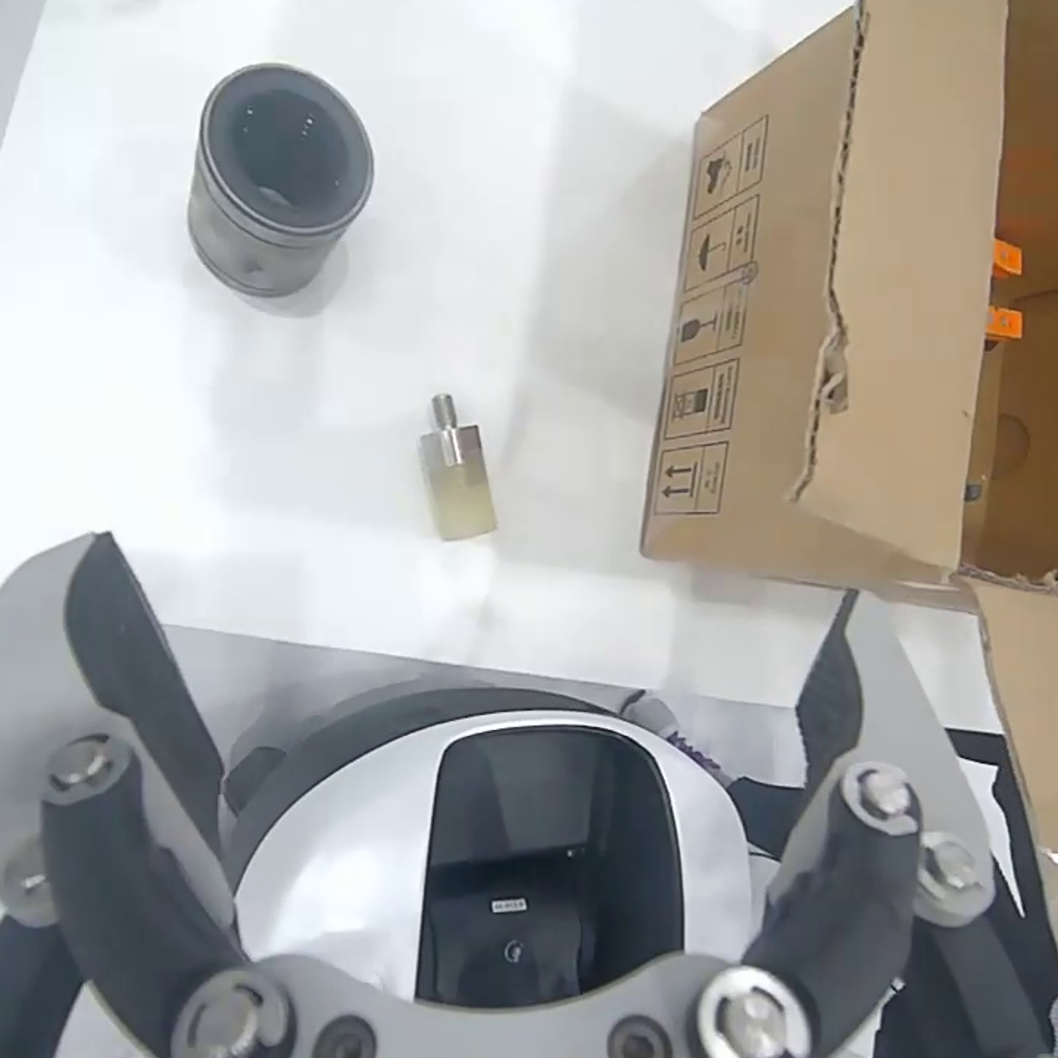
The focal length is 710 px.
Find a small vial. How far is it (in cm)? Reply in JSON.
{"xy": [456, 477], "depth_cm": 29.5}
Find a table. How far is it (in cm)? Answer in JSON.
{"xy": [501, 15], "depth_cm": 31.2}
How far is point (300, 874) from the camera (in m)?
0.615
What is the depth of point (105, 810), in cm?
7.5
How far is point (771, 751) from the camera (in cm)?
124.3
